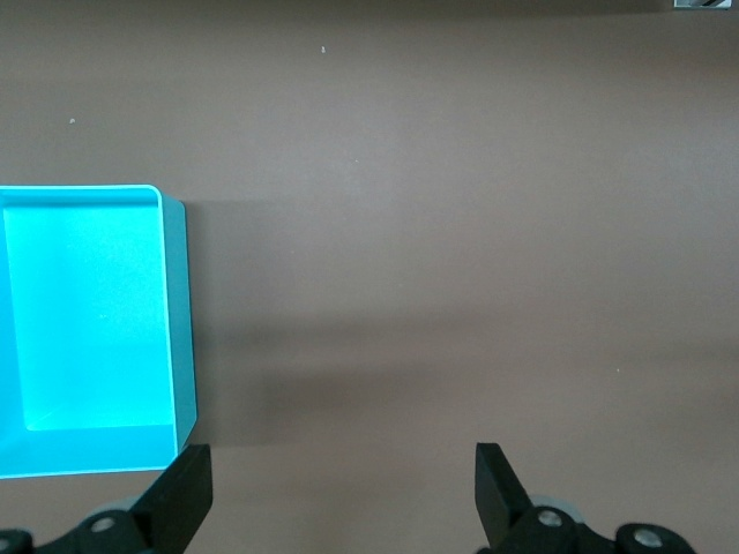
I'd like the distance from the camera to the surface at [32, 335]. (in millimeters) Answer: approximately 578 mm
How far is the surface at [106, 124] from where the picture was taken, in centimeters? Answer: approximately 55.8 cm
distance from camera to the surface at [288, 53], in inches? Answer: approximately 22.2 in
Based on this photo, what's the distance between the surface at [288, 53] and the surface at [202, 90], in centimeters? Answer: approximately 11.8 cm
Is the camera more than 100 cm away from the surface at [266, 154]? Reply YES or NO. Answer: NO
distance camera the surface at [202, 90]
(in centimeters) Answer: approximately 56.2 cm
